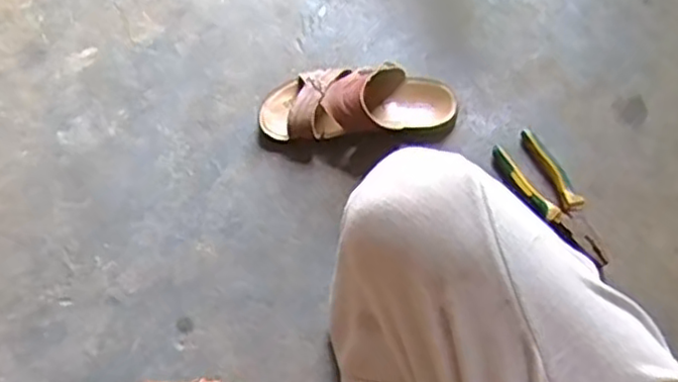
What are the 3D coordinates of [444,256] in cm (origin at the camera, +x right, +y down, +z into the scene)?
(5.6, 3.4, 36.7)

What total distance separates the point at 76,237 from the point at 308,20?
43.2 cm

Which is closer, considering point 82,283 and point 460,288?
point 460,288

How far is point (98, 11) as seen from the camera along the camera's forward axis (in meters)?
1.00

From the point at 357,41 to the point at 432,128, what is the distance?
17.2 centimetres

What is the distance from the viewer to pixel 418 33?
0.99 metres

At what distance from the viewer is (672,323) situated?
2.817 ft

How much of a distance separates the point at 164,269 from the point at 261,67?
30.9 cm

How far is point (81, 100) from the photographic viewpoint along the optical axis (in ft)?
3.14

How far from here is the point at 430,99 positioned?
92.7 cm

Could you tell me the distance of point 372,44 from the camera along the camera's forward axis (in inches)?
38.45

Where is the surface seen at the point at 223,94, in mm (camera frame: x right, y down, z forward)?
(-159, -132, 954)

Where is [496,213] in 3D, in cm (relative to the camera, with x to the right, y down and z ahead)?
(8.5, 1.2, 37.4)

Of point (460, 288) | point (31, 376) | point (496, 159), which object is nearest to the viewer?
point (460, 288)

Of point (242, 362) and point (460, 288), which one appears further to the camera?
point (242, 362)

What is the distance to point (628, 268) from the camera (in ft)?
2.87

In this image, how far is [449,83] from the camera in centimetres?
97.3

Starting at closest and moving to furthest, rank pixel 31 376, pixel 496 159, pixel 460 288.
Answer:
pixel 460 288 → pixel 31 376 → pixel 496 159

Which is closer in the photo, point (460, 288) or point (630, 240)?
point (460, 288)

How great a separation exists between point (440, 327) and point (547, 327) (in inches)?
2.21

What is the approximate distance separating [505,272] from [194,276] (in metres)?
0.56

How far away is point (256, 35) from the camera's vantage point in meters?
0.98

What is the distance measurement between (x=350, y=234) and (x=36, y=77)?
2.439 feet
